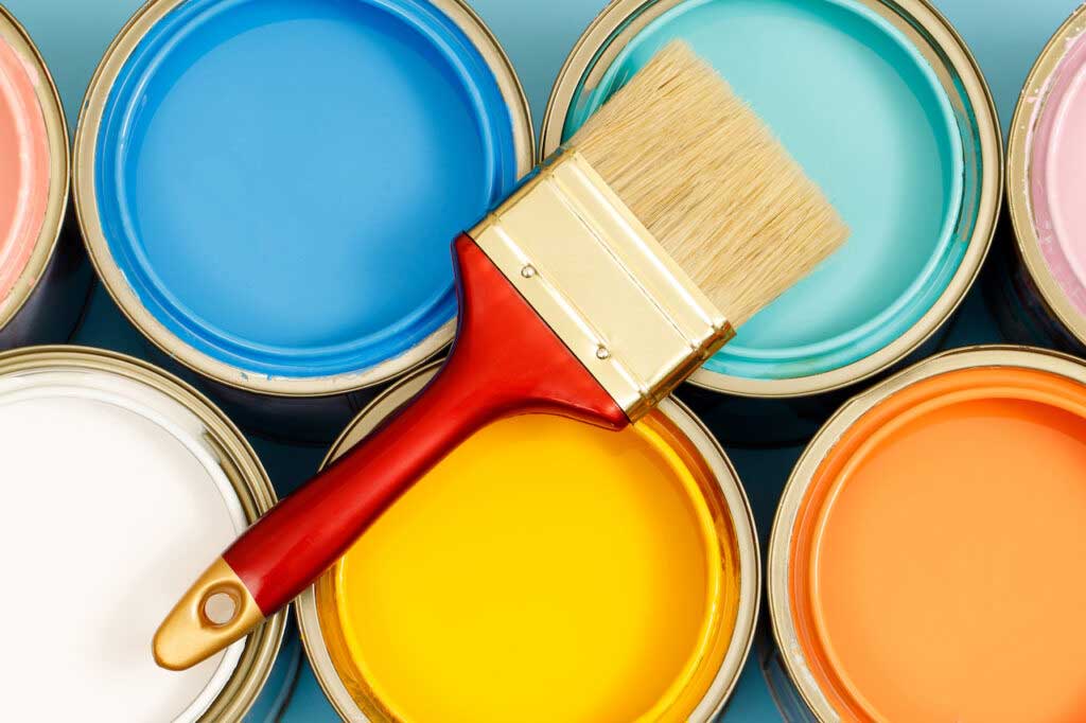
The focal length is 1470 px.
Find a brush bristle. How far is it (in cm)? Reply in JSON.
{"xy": [711, 182], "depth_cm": 36.4}
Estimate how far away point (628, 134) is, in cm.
36.3
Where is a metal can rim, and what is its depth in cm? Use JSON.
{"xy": [728, 495], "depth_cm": 38.3}
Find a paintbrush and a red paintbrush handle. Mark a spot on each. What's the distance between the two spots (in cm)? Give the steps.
Paintbrush: at (561, 315), depth ≈ 35.6 cm
Red paintbrush handle: at (392, 457), depth ≈ 34.8 cm
Difference across the image ≈ 5.3 cm
Depth difference = 35.6 − 34.8 = 0.8 cm
Straight-line distance = √(difference across the image² + depth difference²) = √(5.3² + 0.8²) = 5.4 cm
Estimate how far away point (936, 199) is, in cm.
39.5
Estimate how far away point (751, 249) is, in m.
0.363
